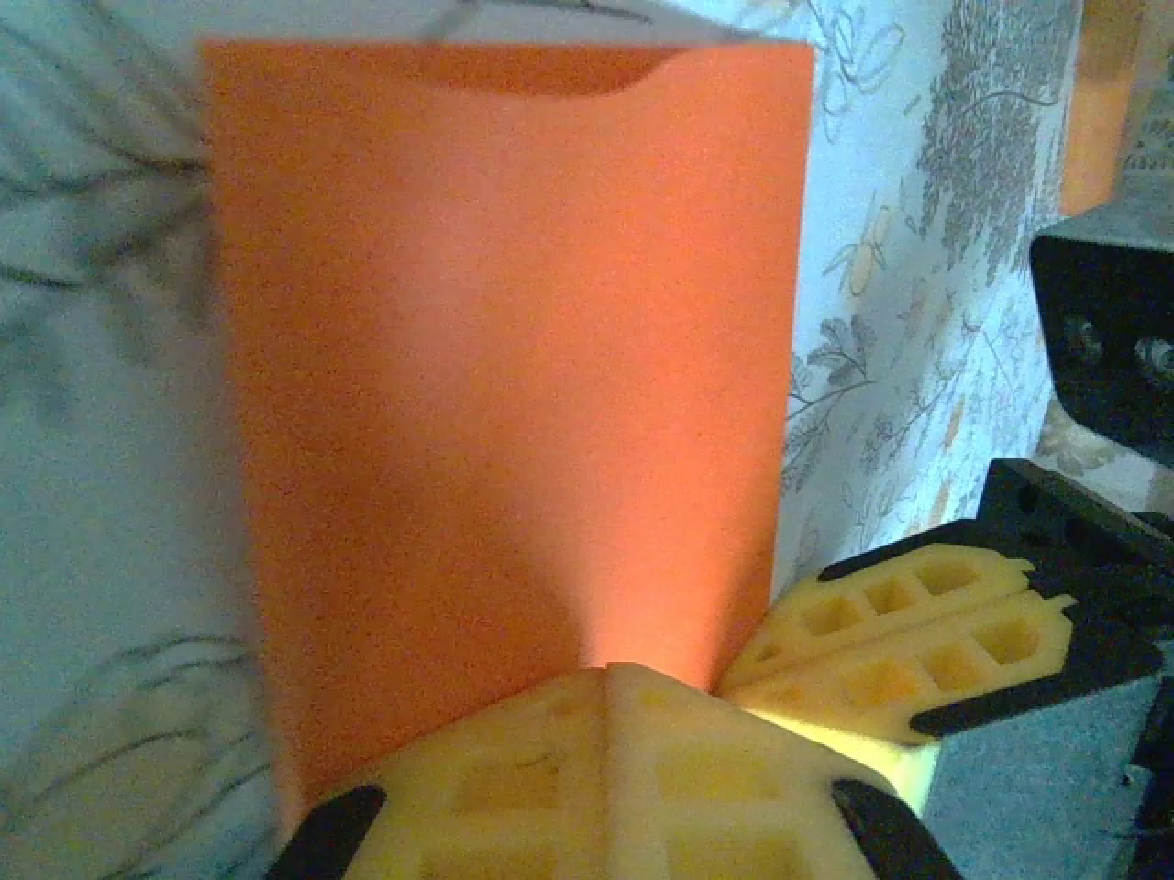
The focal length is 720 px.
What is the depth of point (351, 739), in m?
0.07
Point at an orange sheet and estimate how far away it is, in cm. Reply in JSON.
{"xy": [507, 261], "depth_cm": 6.5}
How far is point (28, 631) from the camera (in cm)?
4.3
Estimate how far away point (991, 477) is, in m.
0.17
